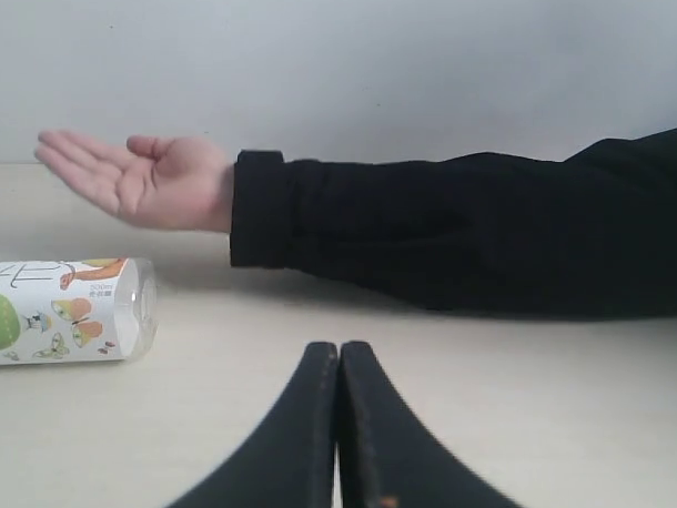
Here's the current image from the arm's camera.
**If you stretched a string from the spot at pixel (352, 213) straight to the spot at pixel (228, 129), how long would it be? No need to be exact. Write numbers in words.**
Thirty-two centimetres

**delta depth the spot at pixel (305, 65) vs the spot at pixel (660, 368)? No need to be exact. Write numbers in words.**
Twenty-one centimetres

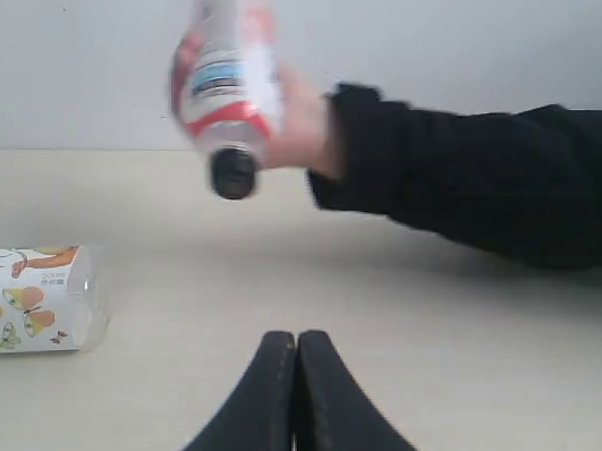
**If you stretched a string from the spot at pixel (220, 346) straight to the spot at pixel (125, 350), how long would it be? No need to be exact. Write numbers in words.**
Six centimetres

